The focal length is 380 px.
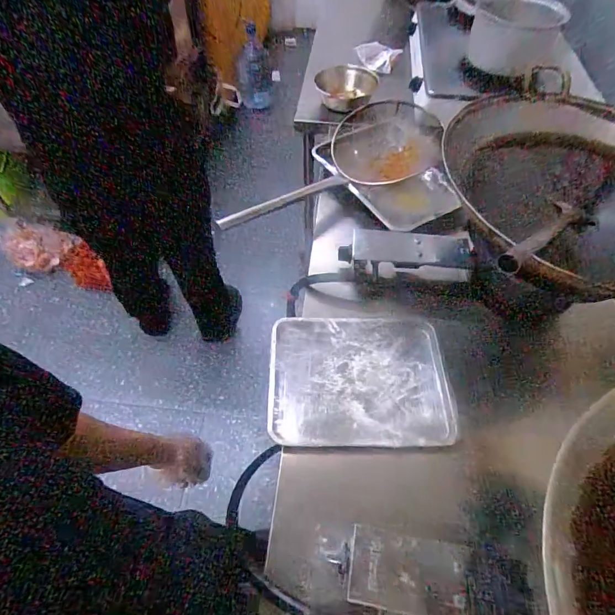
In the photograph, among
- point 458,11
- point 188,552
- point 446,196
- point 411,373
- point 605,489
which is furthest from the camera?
point 458,11

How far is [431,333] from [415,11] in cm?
135.1

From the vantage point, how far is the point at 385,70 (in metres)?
1.42

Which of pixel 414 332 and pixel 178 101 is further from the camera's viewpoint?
pixel 178 101

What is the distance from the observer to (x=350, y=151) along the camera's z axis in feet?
3.48

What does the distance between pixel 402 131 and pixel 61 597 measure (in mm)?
1176

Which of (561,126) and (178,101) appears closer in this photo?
(561,126)

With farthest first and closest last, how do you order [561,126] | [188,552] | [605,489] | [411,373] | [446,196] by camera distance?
[446,196], [561,126], [411,373], [188,552], [605,489]

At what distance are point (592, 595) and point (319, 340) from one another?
0.49 meters

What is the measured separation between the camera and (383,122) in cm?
110.1

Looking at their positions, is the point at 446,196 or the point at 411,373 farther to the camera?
the point at 446,196

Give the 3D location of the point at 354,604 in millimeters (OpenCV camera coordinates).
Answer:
(59, 374, 483)

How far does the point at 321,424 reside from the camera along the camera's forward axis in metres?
0.64

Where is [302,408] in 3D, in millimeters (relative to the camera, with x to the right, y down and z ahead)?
(-9, 172, 653)

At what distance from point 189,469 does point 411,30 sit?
1.77 metres

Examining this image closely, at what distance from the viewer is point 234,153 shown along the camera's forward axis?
121.0cm

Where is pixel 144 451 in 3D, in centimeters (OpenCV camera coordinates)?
(-27.1, 23.8, 63.8)

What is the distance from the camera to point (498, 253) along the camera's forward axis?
792mm

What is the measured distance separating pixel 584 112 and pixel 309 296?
656 millimetres

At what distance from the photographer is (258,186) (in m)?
1.24

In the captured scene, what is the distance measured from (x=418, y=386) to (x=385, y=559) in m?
0.28

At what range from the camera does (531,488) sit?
0.60 m

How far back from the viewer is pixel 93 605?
430mm
